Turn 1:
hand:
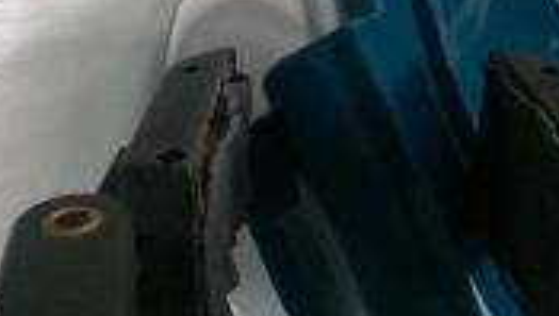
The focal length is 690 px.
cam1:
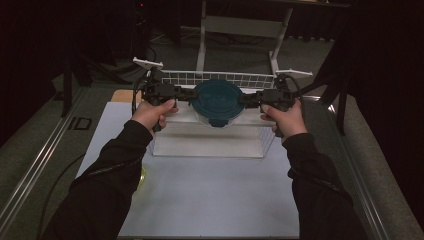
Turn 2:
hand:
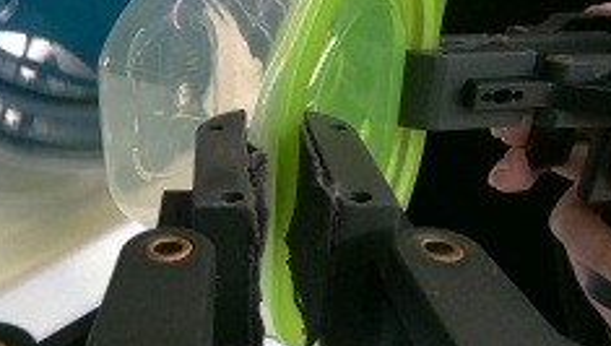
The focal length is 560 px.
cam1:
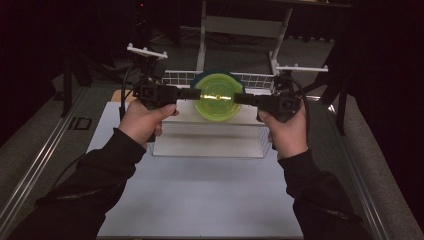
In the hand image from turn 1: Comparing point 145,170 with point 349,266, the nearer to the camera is point 145,170.
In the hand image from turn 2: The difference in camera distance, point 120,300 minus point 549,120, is -4.7 inches.
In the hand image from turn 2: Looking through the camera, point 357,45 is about 6.5 inches away.
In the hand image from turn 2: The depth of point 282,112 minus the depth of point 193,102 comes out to -2.2 inches.
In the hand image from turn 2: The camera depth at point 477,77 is 6.8 inches.
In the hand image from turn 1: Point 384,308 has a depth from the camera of 4.2 inches.
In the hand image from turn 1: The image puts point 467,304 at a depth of 3.9 inches.
